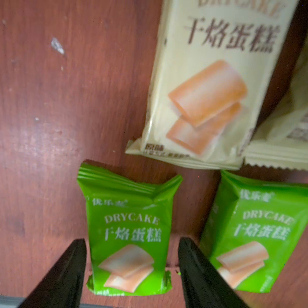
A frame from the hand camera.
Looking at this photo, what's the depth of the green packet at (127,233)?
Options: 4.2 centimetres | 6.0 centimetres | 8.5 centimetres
8.5 centimetres
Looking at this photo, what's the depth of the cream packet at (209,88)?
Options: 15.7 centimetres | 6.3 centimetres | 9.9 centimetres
6.3 centimetres
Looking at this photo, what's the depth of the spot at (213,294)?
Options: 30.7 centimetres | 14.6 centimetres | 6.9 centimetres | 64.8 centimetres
6.9 centimetres
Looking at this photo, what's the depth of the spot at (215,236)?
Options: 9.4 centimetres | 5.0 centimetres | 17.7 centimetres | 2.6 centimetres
9.4 centimetres
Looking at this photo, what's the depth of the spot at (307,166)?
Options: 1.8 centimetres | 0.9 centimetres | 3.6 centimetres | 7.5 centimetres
7.5 centimetres
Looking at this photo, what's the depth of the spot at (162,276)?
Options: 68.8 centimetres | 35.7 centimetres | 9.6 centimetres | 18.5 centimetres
9.6 centimetres
